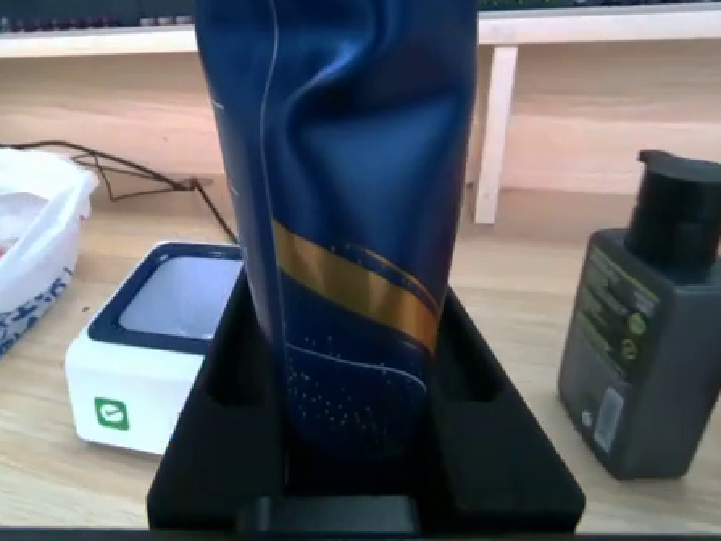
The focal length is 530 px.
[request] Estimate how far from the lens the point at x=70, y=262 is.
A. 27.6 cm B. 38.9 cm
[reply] B
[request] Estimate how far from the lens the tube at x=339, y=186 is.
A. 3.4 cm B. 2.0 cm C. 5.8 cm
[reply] C
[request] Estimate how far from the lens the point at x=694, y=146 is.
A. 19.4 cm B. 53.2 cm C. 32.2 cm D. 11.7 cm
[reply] B
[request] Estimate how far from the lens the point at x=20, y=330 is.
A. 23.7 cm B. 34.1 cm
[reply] B
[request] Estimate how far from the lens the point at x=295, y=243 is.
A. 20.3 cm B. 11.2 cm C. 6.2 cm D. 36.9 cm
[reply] C
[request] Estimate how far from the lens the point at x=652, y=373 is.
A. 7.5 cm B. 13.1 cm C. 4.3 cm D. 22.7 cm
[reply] D
